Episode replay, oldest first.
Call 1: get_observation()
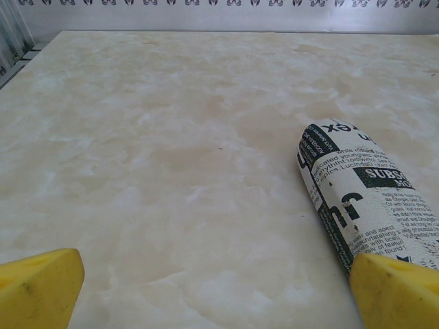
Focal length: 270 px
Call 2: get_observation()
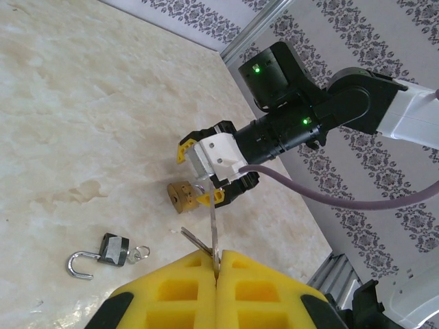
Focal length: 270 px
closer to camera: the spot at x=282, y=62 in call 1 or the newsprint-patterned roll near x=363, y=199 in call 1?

The newsprint-patterned roll near x=363, y=199 in call 1.

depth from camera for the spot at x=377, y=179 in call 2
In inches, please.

~27.8 inches.

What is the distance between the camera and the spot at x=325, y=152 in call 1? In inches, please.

~7.0 inches.

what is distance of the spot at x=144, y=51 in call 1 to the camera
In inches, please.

~14.2 inches.

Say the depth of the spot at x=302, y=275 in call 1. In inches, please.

~6.3 inches.

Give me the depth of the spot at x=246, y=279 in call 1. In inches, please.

~6.2 inches.

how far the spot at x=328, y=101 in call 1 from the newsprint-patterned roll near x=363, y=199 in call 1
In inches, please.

~6.3 inches.

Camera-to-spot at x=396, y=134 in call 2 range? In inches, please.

~11.7 inches.

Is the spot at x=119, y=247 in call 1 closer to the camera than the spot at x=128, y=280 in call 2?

Yes.

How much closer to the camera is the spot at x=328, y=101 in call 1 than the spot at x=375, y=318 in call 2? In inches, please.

5.2 inches.

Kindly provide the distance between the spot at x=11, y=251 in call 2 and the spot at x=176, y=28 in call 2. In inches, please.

~26.6 inches.

